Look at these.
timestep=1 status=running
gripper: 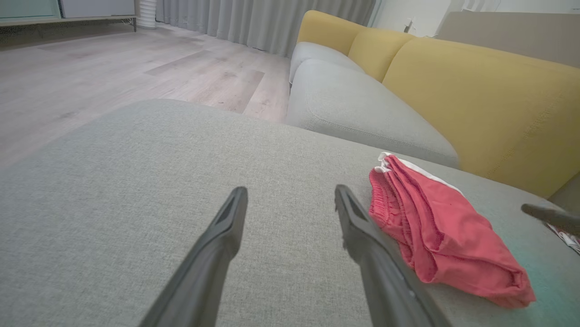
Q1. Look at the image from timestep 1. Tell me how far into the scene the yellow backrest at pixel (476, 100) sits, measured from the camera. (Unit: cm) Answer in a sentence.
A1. The distance between the lens and the yellow backrest at pixel (476, 100) is 75.9 cm.

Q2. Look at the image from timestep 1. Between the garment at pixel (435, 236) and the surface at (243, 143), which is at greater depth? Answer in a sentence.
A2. Out of the garment at pixel (435, 236) and the surface at (243, 143), the one further from the camera is the surface at (243, 143).

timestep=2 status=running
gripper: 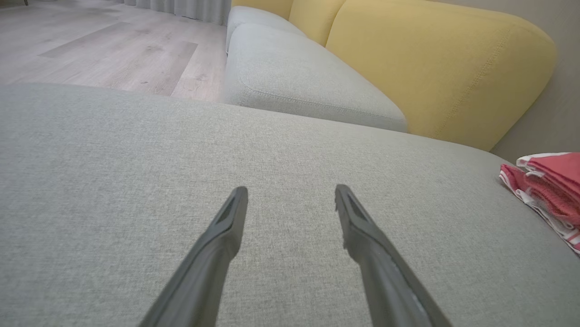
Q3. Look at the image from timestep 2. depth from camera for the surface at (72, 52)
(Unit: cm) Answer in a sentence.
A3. The surface at (72, 52) is at a depth of 121.4 cm.

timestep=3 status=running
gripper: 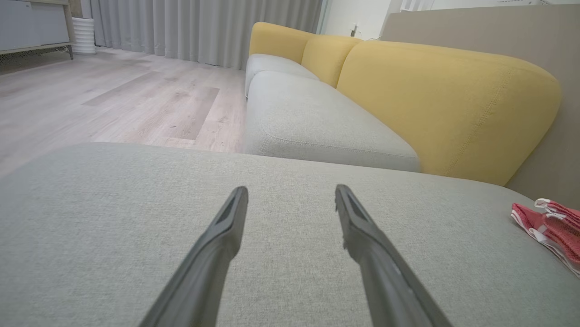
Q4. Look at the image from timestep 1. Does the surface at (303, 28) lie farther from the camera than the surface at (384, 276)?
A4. yep

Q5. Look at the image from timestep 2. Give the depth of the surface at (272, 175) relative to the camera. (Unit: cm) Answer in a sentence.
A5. Measured from the camera, the surface at (272, 175) is 22.5 cm away.

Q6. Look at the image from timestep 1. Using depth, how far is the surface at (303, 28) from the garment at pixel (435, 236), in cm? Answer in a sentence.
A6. The straight-line distance between the surface at (303, 28) and the garment at pixel (435, 236) is 292.6 cm.

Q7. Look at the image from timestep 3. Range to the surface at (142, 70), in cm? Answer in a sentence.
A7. The surface at (142, 70) has a depth from the camera of 221.9 cm.

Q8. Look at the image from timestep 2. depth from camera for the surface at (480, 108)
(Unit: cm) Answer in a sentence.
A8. The z-distance from the camera to the surface at (480, 108) is 61.5 cm.

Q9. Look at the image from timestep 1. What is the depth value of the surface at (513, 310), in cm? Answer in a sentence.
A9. The surface at (513, 310) has a depth from the camera of 21.3 cm.

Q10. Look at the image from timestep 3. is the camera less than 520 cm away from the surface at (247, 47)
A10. yep

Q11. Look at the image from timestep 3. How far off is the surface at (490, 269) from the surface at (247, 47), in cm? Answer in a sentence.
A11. Between the surface at (247, 47) and the surface at (490, 269), the distance is 370.3 cm.

